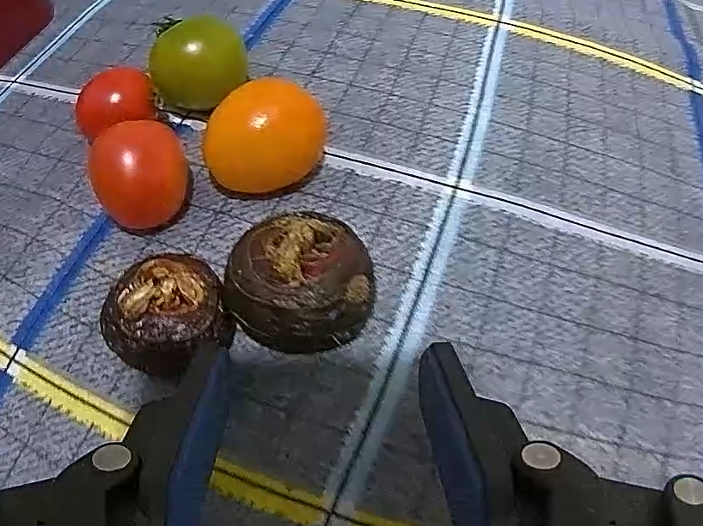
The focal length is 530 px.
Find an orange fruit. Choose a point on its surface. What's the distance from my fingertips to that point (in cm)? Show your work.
Where the fingertips would meet: at (326, 366), depth: about 12.9 cm
Orange fruit: at (266, 136), depth: about 15.3 cm
Ahead = object depth - fingertip depth = 15.3 - 12.9 = 2.4 cm
Right of the fingertips: about -1.7 cm
Down from the fingertips: about -6.1 cm
Distance = sqrt(ahead^2 + right^2 + down^2) = sqrt(2.4^2 + (-1.7)^2 + (-6.1)^2) = 6.8 cm
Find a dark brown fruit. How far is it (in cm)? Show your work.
Pixel: (300, 275)
Edge pixels: (225, 282), (374, 282)
Span in pixels = 374 - 225 = 149 px
Real span: about 3.7 cm
Depth = focal length * real span / span in pixels = 530 * 3.7 / 149 = 13.2 cm
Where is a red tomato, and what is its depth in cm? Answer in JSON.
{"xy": [137, 166], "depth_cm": 14.8}
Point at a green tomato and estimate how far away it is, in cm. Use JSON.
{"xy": [199, 65], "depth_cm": 17.5}
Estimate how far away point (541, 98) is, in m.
0.200
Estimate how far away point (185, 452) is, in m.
0.076
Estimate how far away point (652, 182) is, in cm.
17.2
